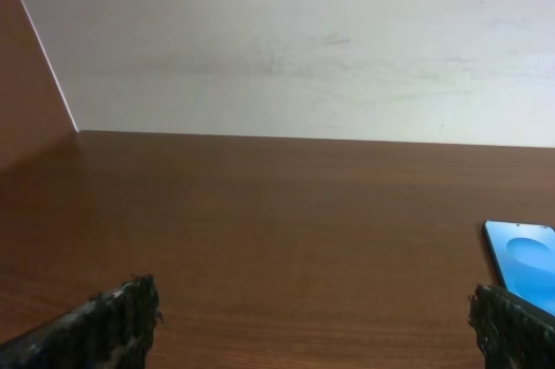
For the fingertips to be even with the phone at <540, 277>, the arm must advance 17.7 cm.
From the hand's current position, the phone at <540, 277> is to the right.
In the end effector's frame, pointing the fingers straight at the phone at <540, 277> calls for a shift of 20.6 cm right and 15.2 cm down.
